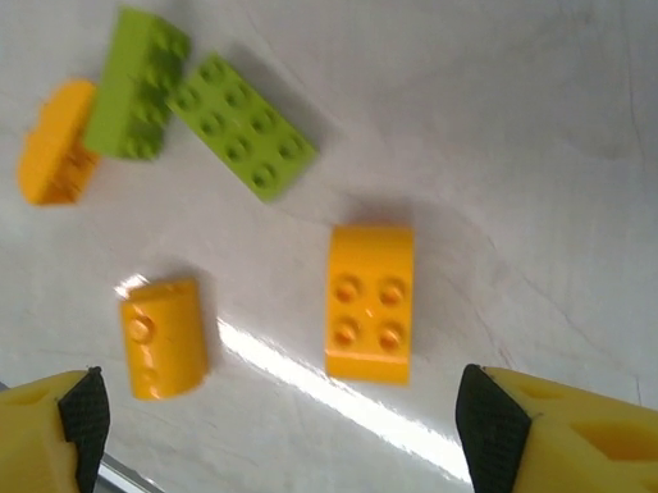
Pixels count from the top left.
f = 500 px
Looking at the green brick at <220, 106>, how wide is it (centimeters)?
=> 3.1
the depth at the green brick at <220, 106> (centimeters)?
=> 21.6
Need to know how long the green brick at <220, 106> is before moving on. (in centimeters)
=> 6.4
